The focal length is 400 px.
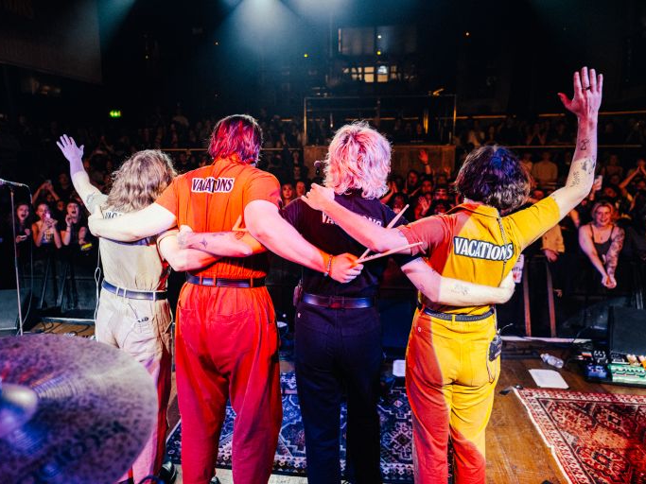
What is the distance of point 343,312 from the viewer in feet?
5.91

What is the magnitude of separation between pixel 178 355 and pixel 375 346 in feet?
3.09

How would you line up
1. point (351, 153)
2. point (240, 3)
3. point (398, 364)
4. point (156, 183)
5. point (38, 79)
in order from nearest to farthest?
point (351, 153) → point (156, 183) → point (398, 364) → point (38, 79) → point (240, 3)

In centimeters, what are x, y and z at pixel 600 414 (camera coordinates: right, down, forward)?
(226, 141, 329)

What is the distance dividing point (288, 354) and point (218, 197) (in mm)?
2976

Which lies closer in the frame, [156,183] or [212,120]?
[156,183]

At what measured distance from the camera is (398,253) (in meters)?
1.71

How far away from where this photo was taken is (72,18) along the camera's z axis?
9721mm

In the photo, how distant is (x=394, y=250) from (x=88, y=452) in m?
1.20

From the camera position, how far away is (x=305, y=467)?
8.51 feet

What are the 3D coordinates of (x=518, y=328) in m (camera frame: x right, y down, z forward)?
(2.45, 1.09, 5.06)

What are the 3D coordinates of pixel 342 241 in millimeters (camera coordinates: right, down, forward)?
(89, -2, 1815)

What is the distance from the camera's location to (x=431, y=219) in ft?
5.83

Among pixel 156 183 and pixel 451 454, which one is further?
pixel 451 454

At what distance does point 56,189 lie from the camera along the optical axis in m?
9.09

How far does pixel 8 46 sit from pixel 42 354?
32.4ft

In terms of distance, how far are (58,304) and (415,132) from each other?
9.52 metres

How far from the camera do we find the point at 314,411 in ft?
6.25

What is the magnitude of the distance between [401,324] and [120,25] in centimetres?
1403

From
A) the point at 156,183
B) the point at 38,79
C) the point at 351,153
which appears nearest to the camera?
the point at 351,153

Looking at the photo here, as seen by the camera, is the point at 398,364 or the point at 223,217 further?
the point at 398,364

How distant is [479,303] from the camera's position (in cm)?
176

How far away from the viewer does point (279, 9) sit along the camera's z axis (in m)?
15.0
